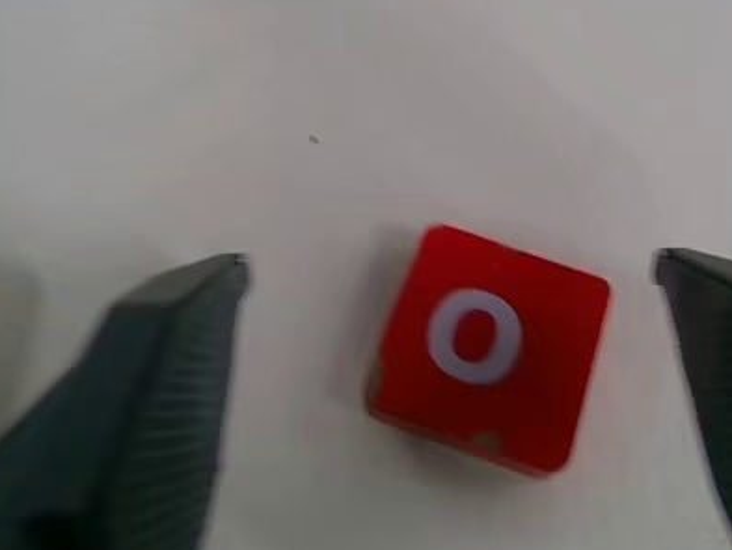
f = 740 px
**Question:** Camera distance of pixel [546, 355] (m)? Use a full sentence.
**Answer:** Measured from the camera, pixel [546, 355] is 0.110 m away.

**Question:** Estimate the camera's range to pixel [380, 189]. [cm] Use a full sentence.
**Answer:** The z-distance from the camera to pixel [380, 189] is 13.5 cm.

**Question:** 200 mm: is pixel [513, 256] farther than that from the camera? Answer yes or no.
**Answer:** no

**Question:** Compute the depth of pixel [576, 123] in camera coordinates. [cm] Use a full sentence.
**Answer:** From where the picture was taken, pixel [576, 123] is about 13.9 cm away.

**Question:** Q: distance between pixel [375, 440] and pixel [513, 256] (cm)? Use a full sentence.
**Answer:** The estimated distance from pixel [513, 256] to pixel [375, 440] is 3.7 cm.

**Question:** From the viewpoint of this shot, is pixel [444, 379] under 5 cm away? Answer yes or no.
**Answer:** no

